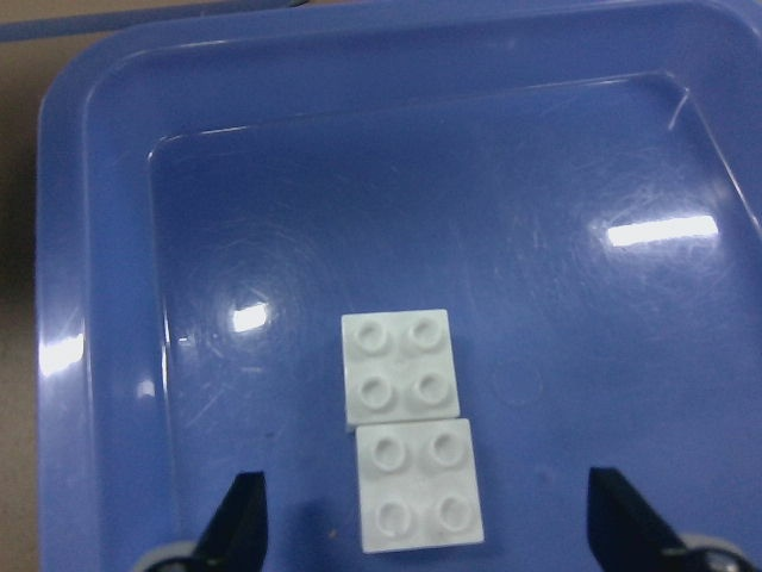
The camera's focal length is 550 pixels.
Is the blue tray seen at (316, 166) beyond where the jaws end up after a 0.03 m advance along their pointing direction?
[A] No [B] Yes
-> [B]
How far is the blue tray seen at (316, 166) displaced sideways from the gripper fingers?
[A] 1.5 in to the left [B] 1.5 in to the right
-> [A]
